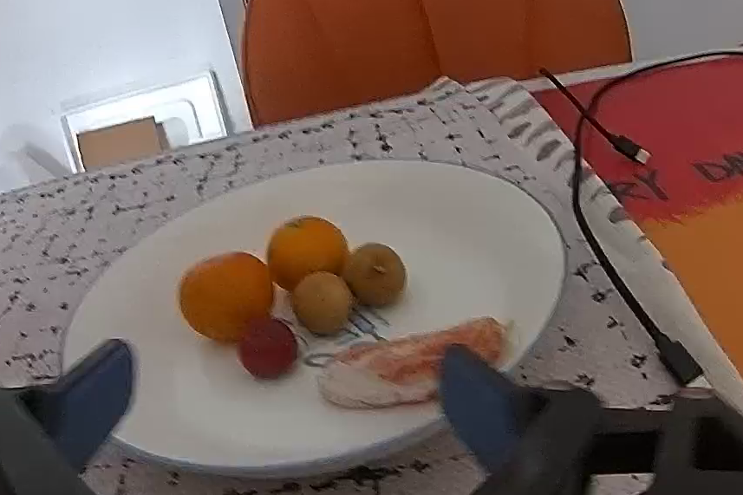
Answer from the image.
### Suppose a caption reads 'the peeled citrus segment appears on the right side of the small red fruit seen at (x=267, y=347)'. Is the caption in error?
no

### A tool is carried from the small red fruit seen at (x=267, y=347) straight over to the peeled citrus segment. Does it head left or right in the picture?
right

